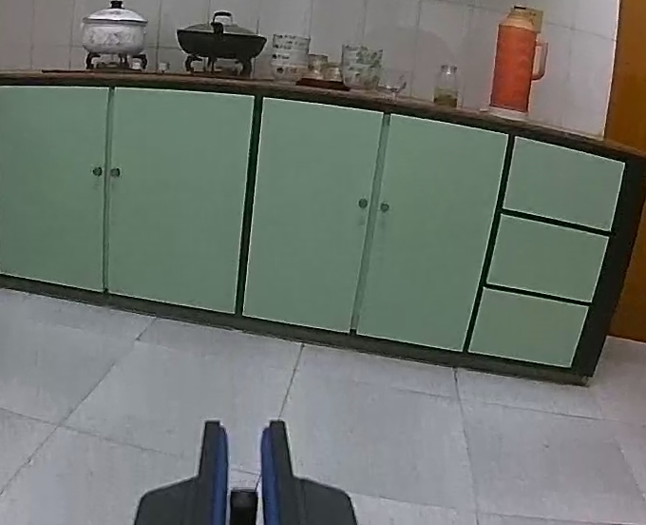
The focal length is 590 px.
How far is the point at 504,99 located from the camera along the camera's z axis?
163.3 cm

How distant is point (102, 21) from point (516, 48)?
1.345 m

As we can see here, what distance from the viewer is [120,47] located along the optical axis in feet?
5.980

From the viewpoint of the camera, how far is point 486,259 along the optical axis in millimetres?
1705

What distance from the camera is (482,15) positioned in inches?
78.40

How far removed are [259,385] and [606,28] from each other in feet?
5.984

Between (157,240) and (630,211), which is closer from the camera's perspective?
(630,211)

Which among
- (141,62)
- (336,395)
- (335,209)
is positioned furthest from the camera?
(141,62)

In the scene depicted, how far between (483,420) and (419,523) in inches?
19.65

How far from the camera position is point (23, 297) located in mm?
1855

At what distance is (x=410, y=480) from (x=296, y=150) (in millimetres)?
951

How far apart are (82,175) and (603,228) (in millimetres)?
1639

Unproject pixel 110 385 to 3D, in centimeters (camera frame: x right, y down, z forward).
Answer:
(-55.5, 32.3, 144.0)

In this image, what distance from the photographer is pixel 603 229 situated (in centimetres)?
163.0

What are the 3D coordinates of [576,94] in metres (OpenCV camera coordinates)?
(0.987, -0.646, 2.038)

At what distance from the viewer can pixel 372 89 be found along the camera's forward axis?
1.706 metres

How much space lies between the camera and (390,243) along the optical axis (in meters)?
1.720

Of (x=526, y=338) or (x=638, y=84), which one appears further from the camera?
(x=638, y=84)

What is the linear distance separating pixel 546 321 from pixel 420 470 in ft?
2.339

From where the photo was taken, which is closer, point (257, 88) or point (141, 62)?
point (257, 88)

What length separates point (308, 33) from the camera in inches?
81.58

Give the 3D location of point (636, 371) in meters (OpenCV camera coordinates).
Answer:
(1.220, 0.390, 1.986)

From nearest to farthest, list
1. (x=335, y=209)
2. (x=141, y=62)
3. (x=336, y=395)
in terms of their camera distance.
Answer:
(x=336, y=395) → (x=335, y=209) → (x=141, y=62)
